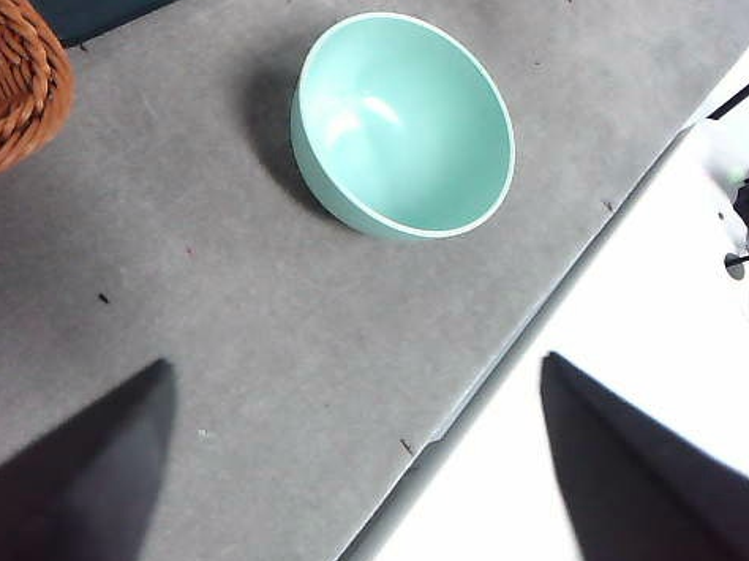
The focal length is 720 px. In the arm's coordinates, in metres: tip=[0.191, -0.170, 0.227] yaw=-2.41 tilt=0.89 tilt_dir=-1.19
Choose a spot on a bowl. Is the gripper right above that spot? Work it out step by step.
Bowl: at (402, 127)
Where the gripper would land: (165, 483)
Offset right in the picture ≈ 0.107 m
Offset up in the picture ≈ 0.190 m
Picture right, in the arm's axes = (cos(yaw), sin(yaw)) = (cos(-2.41), sin(-2.41)) = (-0.744, -0.668)
Picture up, in the arm's axes = (-sin(yaw), cos(yaw)) = (0.668, -0.744)
Move = offset right · picture right + offset up · picture up = 0.107 · (-0.744, -0.668) + 0.190 · (0.668, -0.744) = (0.047, -0.213) m
New position = tip + move = (0.191, -0.170) + (0.047, -0.213) = (0.238, -0.383) m
Distance to move = √(0.047² + (-0.213)²) = 0.218 m
Lined up (within 0.02 m)? 0.218 ≥ 0.02, so no
